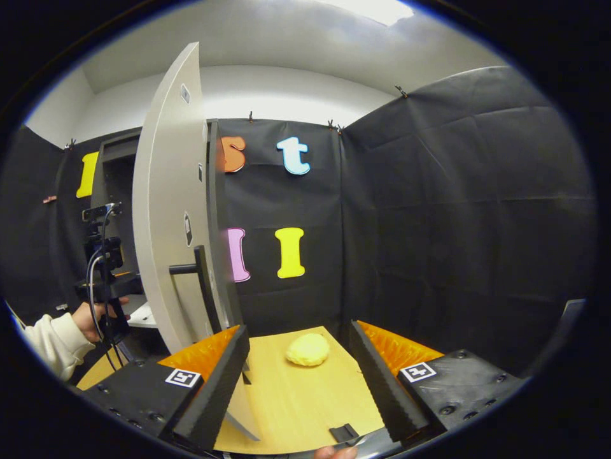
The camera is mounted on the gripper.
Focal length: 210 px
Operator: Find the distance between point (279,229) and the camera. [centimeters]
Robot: 102.4
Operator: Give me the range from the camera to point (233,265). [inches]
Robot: 37.2
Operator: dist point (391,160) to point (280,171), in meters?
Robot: 0.554
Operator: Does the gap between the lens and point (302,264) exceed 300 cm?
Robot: No
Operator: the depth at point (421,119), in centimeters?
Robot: 56.8
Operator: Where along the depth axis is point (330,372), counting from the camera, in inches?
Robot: 21.5
